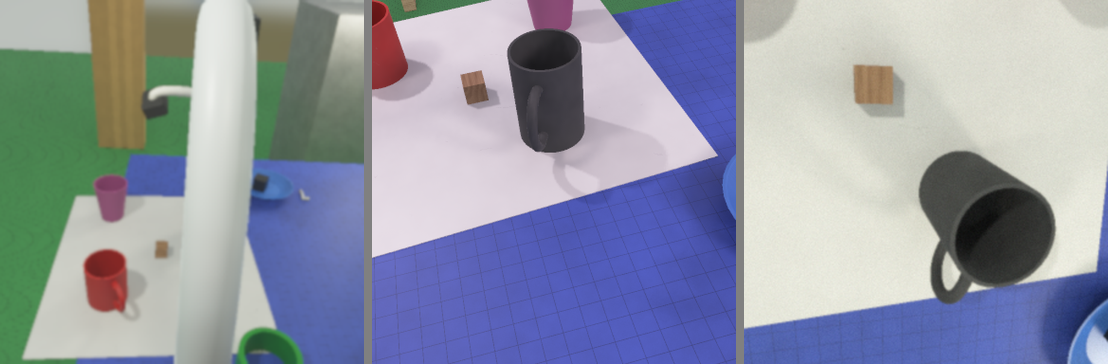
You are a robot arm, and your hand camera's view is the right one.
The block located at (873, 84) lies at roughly 29 cm from the camera.
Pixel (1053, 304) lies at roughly 41 cm from the camera.
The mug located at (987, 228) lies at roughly 34 cm from the camera.
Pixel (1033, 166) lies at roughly 36 cm from the camera.
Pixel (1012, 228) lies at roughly 31 cm from the camera.
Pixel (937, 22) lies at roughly 31 cm from the camera.
